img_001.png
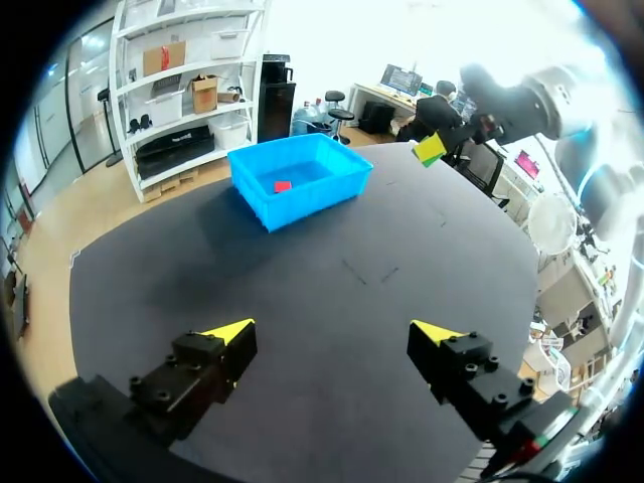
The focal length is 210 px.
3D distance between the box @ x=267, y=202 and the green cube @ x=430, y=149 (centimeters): 21.4
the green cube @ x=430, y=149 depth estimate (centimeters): 19.8
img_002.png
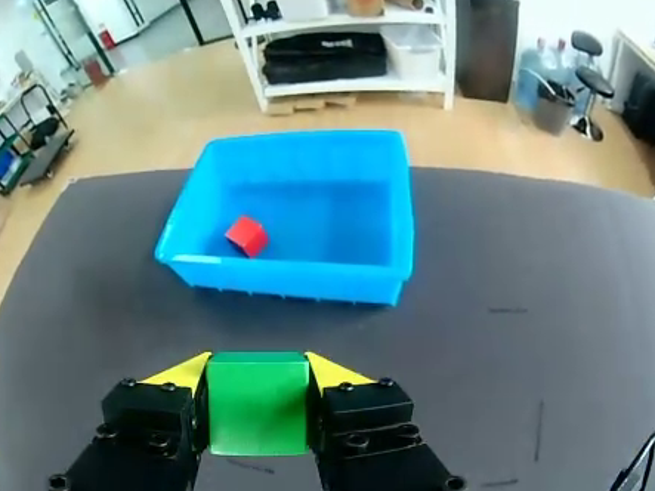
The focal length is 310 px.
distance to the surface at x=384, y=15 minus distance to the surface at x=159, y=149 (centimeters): -55.8
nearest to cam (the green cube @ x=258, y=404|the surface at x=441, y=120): green cube @ x=258, y=404
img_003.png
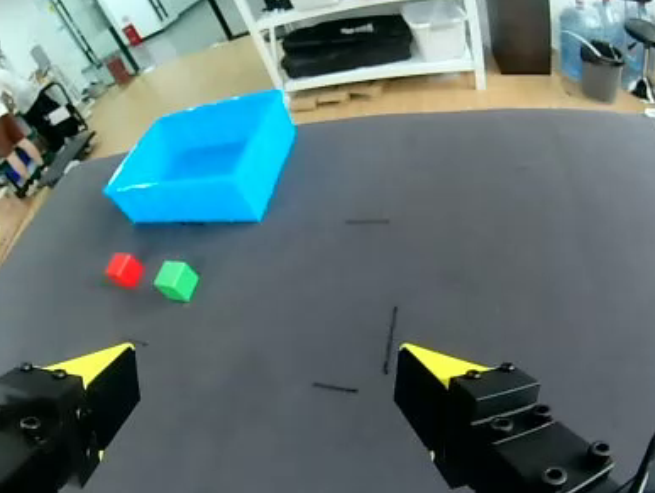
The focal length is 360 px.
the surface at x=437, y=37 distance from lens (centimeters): 147.0
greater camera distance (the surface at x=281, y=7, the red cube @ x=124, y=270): surface at x=281, y=7
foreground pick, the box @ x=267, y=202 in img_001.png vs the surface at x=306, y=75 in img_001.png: box @ x=267, y=202 in img_001.png
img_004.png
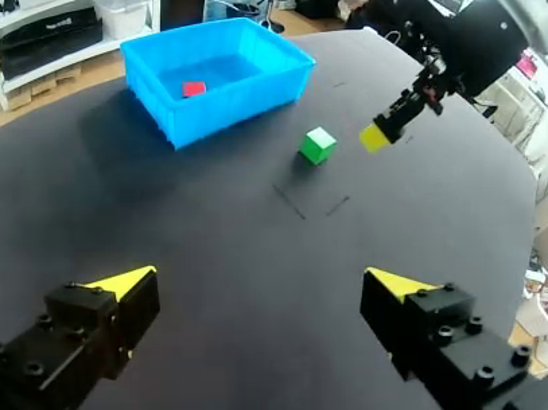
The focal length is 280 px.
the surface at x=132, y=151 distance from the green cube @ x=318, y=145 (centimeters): 22.1
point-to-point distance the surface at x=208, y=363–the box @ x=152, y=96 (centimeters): 28.1
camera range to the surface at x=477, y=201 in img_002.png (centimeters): 33.9
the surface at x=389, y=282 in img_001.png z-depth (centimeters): 30.5
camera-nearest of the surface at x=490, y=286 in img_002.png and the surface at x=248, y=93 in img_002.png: surface at x=490, y=286 in img_002.png
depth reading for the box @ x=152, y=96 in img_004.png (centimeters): 28.4
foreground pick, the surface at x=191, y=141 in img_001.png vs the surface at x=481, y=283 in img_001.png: surface at x=481, y=283 in img_001.png
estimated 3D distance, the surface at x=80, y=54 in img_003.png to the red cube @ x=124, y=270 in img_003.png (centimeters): 481.8
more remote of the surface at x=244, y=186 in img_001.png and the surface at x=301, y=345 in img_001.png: surface at x=244, y=186 in img_001.png
